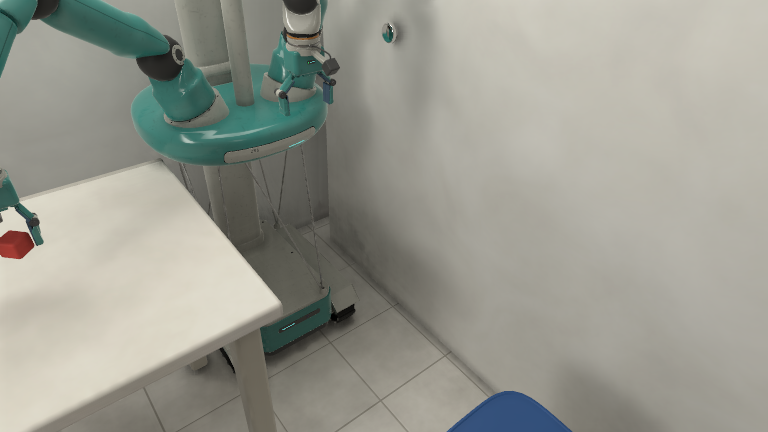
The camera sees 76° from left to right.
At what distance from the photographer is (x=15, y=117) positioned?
141.4 cm

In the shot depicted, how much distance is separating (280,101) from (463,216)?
2.290 ft

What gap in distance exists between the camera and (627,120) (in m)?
0.989

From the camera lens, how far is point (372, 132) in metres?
1.714

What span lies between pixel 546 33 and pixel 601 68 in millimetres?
147

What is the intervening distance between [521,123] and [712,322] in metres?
0.585

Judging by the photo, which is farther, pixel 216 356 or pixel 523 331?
pixel 216 356

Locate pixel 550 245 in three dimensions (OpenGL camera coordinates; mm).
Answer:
(425, -75, -1262)

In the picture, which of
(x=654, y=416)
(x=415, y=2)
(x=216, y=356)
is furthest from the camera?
(x=216, y=356)

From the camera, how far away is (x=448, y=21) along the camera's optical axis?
4.150ft

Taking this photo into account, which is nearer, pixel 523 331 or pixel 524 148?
pixel 524 148

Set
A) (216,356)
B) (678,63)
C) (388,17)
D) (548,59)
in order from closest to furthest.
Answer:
(678,63)
(548,59)
(388,17)
(216,356)

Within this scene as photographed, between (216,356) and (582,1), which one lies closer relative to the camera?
(582,1)

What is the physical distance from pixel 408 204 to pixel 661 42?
3.111ft

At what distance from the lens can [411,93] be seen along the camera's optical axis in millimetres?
1478

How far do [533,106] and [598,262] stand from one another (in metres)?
0.397

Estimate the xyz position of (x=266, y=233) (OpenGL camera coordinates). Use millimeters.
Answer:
(-470, -70, -1976)

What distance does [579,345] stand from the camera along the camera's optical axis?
130.5 centimetres

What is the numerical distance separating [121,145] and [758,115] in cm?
170.4

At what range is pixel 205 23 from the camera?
54.61 inches

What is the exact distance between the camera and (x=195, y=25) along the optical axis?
54.15 inches

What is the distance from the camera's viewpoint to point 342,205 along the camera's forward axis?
81.99 inches

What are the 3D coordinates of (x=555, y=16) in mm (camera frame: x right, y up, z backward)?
(358, 416, -1031)
